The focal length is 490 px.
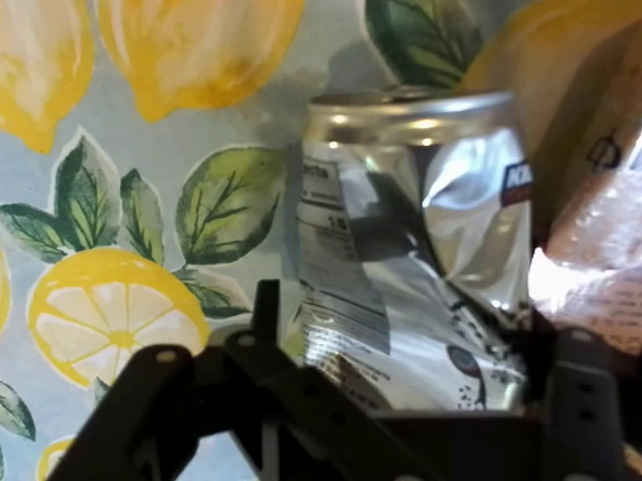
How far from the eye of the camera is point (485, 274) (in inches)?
5.51

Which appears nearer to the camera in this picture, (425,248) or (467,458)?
(467,458)

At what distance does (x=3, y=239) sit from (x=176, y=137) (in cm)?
9.0

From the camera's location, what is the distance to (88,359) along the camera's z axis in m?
0.21

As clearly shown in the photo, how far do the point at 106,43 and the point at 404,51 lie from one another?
102 millimetres

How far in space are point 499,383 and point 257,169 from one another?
4.18 inches

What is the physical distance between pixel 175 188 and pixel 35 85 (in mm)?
62

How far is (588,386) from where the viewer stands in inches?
3.83

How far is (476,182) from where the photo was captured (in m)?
0.13

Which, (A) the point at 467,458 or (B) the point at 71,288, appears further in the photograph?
(B) the point at 71,288

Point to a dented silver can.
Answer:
(412, 254)

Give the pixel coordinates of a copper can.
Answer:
[638,154]

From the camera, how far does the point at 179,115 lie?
174 mm

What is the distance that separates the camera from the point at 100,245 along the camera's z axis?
19.4 cm

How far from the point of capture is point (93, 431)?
0.09 metres

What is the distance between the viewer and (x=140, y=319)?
204mm

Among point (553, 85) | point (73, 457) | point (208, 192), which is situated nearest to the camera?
point (73, 457)

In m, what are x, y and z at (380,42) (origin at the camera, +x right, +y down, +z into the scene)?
(0.019, -0.064, 0.161)

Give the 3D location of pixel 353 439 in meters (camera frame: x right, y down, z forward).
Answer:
(0.005, 0.032, 0.080)
